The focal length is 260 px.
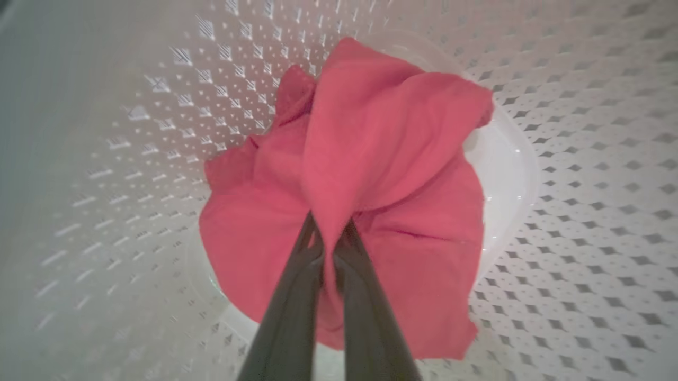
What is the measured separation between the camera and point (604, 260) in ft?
0.445

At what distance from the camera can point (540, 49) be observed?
0.376ft

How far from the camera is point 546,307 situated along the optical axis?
0.492 ft

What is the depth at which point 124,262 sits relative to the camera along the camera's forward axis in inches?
4.80

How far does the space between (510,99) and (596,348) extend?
0.447 ft

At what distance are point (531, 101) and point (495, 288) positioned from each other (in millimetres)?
130

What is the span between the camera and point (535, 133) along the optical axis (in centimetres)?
15.2

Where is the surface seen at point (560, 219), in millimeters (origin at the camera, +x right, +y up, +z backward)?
(147, -25, -165)

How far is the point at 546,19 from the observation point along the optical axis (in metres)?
0.103

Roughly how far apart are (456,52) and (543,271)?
149 mm

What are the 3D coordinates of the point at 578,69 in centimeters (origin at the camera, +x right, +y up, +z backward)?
(10.8, 5.0, -11.0)

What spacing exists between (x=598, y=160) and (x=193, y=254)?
0.247 metres

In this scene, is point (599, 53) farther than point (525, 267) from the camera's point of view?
No

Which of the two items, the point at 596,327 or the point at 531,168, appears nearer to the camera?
the point at 596,327

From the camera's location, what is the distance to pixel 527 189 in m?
0.183

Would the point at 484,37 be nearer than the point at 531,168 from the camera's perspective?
Yes

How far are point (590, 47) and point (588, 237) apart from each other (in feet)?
0.361

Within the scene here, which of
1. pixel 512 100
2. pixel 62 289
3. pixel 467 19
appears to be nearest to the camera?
pixel 62 289

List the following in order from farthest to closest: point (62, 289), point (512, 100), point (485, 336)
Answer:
point (485, 336), point (512, 100), point (62, 289)

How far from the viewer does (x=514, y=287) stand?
0.175 meters

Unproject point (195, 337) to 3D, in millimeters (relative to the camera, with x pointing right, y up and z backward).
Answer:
(-97, -108, -174)

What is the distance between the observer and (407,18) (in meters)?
0.129

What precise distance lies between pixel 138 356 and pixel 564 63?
260 millimetres
